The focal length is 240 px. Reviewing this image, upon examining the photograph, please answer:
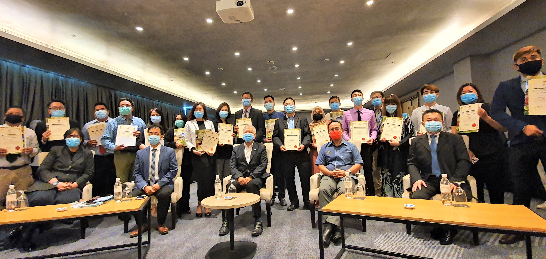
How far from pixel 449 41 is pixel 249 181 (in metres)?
5.76

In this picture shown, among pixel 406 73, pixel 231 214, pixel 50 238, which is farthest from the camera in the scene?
pixel 406 73

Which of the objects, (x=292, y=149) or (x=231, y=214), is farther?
(x=292, y=149)

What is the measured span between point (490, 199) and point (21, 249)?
18.6 ft

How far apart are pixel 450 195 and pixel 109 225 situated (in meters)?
4.46

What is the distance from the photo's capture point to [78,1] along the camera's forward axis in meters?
3.63

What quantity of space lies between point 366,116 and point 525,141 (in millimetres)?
1960

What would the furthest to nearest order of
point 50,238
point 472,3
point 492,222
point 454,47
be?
1. point 454,47
2. point 472,3
3. point 50,238
4. point 492,222

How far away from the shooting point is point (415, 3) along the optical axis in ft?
12.8

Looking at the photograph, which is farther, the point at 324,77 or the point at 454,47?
the point at 324,77

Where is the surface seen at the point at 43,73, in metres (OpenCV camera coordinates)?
(-5.37, -1.31, 5.60)

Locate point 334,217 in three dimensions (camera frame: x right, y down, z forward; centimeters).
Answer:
(72, 101, 276)

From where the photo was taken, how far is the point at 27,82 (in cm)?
523

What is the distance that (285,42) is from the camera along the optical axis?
5371 mm

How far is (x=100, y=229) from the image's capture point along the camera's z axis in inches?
137

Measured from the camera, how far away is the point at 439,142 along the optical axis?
277 cm

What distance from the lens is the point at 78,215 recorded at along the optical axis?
215 cm

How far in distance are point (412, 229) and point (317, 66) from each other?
5.32 metres

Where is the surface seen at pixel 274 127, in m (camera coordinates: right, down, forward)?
(0.04, -0.04, 4.20)

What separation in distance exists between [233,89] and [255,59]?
3631 mm

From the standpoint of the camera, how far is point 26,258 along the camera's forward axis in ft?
7.85

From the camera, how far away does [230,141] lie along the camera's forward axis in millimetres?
4031

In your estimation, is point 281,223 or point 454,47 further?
point 454,47
